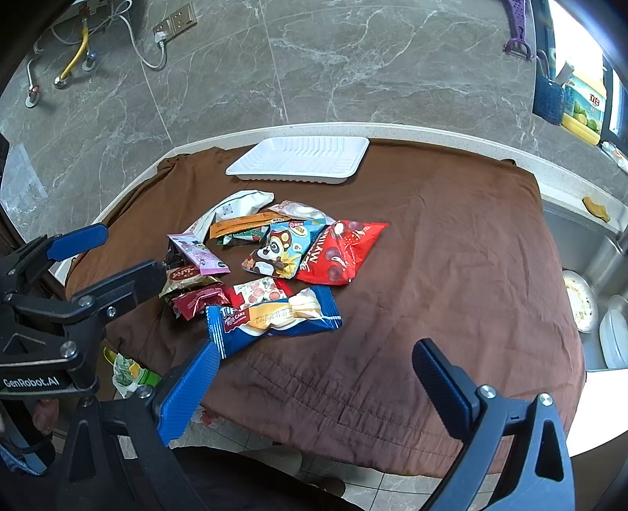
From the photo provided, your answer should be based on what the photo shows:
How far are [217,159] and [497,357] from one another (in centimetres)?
73.5

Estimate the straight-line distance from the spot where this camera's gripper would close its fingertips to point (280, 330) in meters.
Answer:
0.106

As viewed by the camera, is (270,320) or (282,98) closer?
(270,320)

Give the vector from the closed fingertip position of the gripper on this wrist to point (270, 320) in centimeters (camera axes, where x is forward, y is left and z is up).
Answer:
(9.0, 4.4, -1.1)

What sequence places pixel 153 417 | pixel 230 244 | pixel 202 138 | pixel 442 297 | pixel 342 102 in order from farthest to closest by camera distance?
pixel 202 138 > pixel 342 102 > pixel 230 244 > pixel 442 297 > pixel 153 417

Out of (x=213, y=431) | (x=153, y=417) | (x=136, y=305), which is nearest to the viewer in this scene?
(x=153, y=417)

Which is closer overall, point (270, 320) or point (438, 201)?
point (270, 320)

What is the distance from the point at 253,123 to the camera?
546mm

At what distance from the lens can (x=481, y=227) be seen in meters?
0.294

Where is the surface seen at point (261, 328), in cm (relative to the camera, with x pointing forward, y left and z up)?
(21.7, 5.1, -5.5)

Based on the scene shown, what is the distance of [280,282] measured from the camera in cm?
28.0

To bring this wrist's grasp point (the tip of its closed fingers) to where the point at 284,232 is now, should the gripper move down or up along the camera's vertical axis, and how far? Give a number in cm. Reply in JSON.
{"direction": "up", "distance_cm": 8.1}

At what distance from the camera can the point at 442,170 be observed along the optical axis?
395 millimetres

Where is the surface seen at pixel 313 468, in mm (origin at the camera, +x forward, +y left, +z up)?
(742, 8, -820)

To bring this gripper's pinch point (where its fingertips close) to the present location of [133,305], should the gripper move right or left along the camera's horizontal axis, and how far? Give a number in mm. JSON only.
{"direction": "left", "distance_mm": 82}

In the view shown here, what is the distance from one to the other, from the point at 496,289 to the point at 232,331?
30.4 cm

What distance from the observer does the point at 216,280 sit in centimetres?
29.6

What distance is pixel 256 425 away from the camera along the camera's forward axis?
0.184m

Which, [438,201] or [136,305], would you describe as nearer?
[136,305]

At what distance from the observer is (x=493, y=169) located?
38.1 centimetres

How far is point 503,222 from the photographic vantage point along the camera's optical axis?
0.294 metres

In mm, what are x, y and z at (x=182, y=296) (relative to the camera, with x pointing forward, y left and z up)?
(255, 160, -32)

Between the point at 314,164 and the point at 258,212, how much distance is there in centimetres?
18.0

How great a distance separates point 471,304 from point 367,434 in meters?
0.176

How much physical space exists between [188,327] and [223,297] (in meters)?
0.060

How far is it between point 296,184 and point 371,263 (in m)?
0.237

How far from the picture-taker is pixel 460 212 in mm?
318
